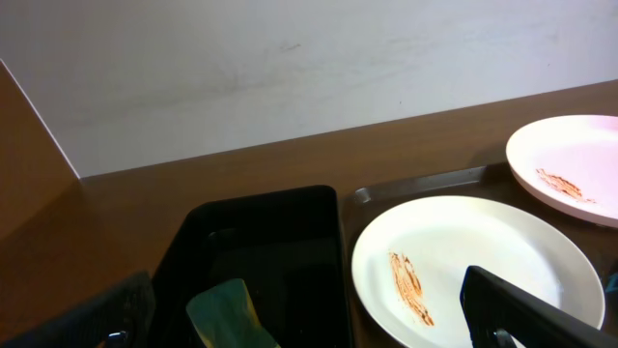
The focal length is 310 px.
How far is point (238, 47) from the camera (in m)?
0.562
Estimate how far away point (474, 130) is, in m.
0.514
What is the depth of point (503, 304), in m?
0.075
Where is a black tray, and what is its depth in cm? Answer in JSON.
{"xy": [263, 238], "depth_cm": 38.4}
